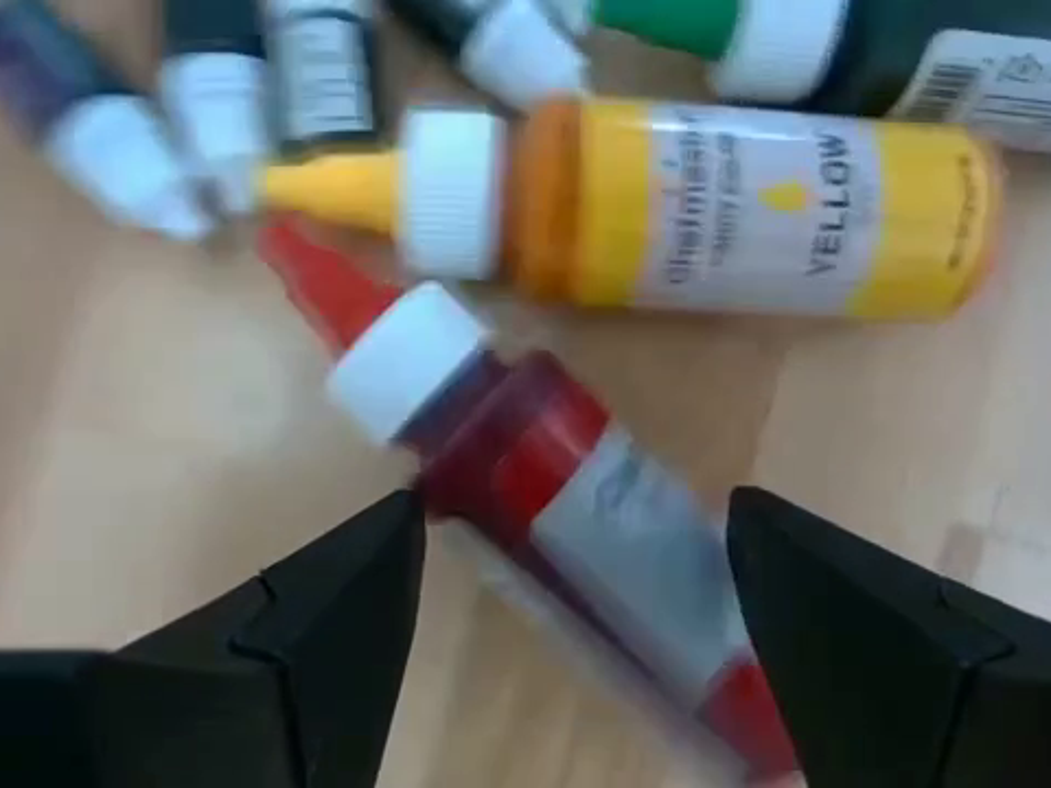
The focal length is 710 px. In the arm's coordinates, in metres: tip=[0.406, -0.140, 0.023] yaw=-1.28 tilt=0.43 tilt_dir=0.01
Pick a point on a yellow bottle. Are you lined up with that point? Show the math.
Yellow bottle: pixel (660, 206)
Where the gripper would land: (582, 523)
Offset right in the picture ≈ 0.010 m
Offset up in the picture ≈ 0.047 m
Picture right, in the arm's axes = (cos(yaw), sin(yaw)) = (cos(-1.28), sin(-1.28)) = (0.287, -0.958)
Picture up, in the arm's axes = (-sin(yaw), cos(yaw)) = (0.958, 0.287)
Move = offset right × picture right + offset up × picture up = 0.010 × (0.287, -0.958) + 0.047 × (0.958, 0.287) = (0.048, 0.004) m
Target = tip + move = (0.406, -0.140) + (0.048, 0.004) = (0.454, -0.136) m
Distance to move = √(0.048² + 0.004²) = 0.048 m
Lined up (within 0.02 m)? 0.048 ≥ 0.02, so no
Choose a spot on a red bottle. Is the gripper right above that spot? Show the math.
Red bottle: pixel (535, 469)
Where the gripper would land: (582, 523)
Offset right in the picture ≈ -0.008 m
Offset up in the picture ≈ 0.009 m
Picture right, in the arm's axes = (cos(yaw), sin(yaw)) = (cos(-1.28), sin(-1.28)) = (0.287, -0.958)
Picture up, in the arm's axes = (-sin(yaw), cos(yaw)) = (0.958, 0.287)
Move = offset right × picture right + offset up × picture up = -0.008 × (0.287, -0.958) + 0.009 × (0.958, 0.287) = (0.006, 0.010) m
Target = tip + move = (0.406, -0.140) + (0.006, 0.010) = (0.412, -0.130) m
Distance to move = √(0.006² + 0.010²) = 0.012 m
Lined up (within 0.02 m)? 0.012 < 0.02, so yes
